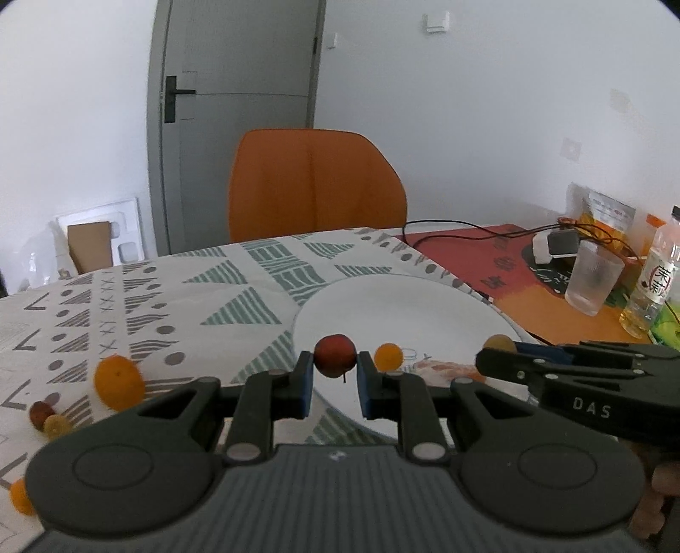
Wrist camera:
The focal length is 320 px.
Query: Camera distance of the small orange fruit at 388,356? Use a full sentence.
Result: The small orange fruit at 388,356 has a depth from the camera of 25.3 cm.
Query: Give the depth of the orange chair at 315,187 relative to the camera. Use a full sentence.
Result: From where the picture was taken, the orange chair at 315,187 is about 77.2 cm away.
Query: Which is at less depth: the small red fruit at 335,355 or the charger at 557,247? Use a full sentence.
Result: Of the small red fruit at 335,355 and the charger at 557,247, the shallower in depth is the small red fruit.
Query: How far is the plastic cup at 593,283 from where the picture was taken? Use a full sentence.
Result: The scene depth at the plastic cup at 593,283 is 37.8 cm.
Query: how far the spot at 276,83 from the charger at 557,247
Reply in plain English.
Result: Straight-line distance, the spot at 276,83 to the charger at 557,247: 150.7 cm.
Query: Say the depth of the spot at 542,397. Use a full sentence.
Result: Seen from the camera, the spot at 542,397 lies at a depth of 12.7 cm.
